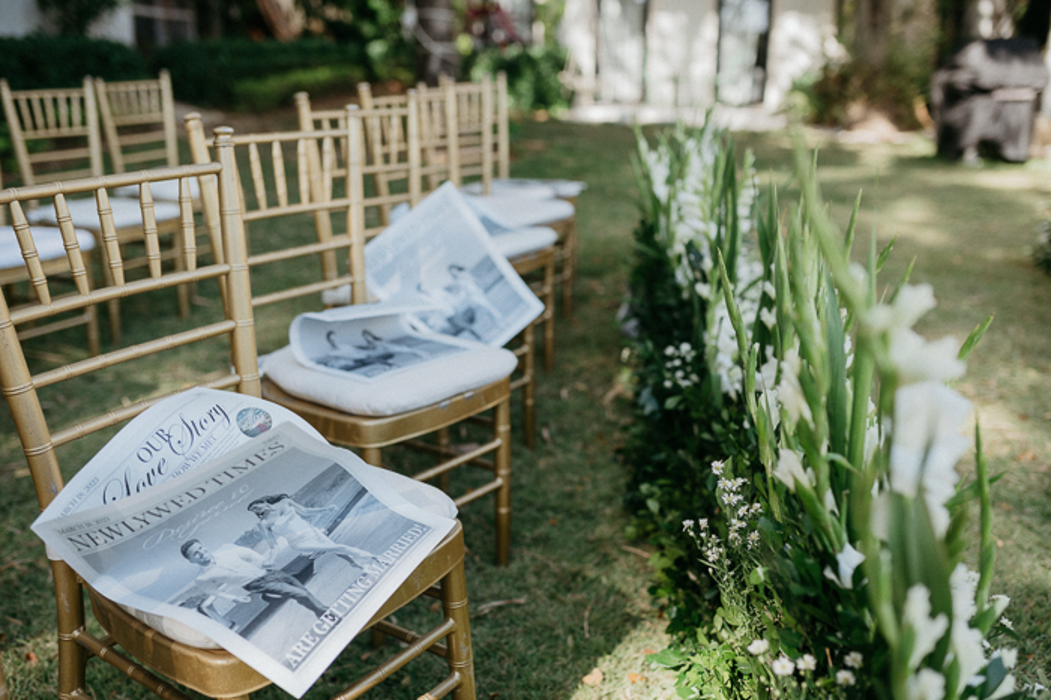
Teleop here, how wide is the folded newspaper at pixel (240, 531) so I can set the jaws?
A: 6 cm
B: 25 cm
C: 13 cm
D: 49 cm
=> B
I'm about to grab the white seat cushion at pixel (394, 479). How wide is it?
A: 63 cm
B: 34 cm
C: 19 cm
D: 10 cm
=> B
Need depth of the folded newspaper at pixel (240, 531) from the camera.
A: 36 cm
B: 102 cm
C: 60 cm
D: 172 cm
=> B
